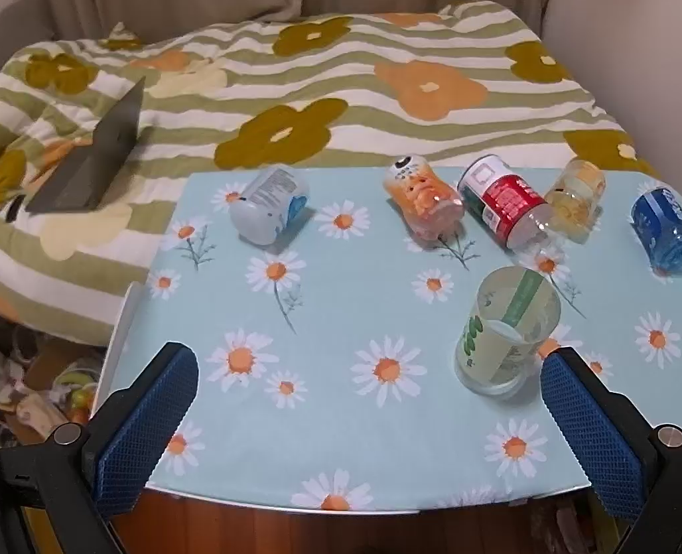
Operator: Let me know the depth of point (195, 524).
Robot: 35.4 inches
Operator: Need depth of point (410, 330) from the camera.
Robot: 14.9 inches
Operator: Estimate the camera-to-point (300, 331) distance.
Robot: 15.2 inches
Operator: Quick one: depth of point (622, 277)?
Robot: 15.2 inches
